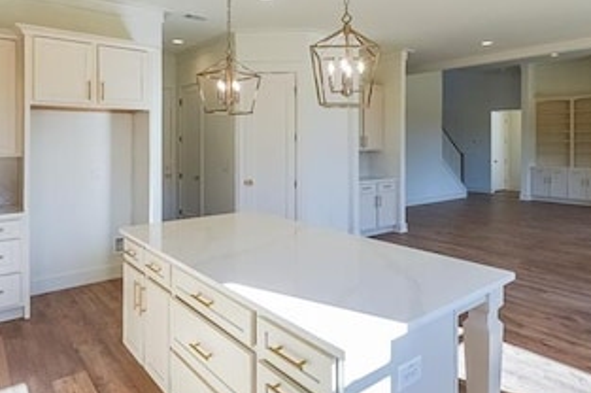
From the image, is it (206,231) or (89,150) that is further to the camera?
(89,150)

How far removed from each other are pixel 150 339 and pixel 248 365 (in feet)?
3.94

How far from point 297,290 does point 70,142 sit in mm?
3628

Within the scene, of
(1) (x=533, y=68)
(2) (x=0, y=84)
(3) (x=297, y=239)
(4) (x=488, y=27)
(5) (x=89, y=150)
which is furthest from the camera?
(1) (x=533, y=68)

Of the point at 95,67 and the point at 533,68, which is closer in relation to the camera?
the point at 95,67

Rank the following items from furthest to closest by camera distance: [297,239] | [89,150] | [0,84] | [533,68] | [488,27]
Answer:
[533,68], [488,27], [89,150], [0,84], [297,239]

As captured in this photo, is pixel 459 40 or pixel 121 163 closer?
pixel 121 163

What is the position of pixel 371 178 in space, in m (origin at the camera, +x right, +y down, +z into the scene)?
(1.23, -0.33, 7.22)

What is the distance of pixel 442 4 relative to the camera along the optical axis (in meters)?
4.75

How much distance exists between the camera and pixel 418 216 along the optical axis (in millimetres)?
8475

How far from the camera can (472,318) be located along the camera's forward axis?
6.25ft

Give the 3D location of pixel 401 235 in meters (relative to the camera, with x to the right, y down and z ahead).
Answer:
(1.65, 0.54, 7.00)

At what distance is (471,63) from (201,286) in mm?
7539

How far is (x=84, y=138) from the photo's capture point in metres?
4.61

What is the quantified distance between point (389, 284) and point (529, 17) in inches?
199

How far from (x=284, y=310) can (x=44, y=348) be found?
2.55m

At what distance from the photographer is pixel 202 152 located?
6.53m

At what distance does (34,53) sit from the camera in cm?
371

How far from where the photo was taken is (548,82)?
945 cm

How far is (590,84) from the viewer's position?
8.85 meters

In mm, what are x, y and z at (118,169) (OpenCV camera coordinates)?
(-1813, -320, 4803)

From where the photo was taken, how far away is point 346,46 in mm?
1950

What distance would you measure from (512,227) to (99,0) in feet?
21.4
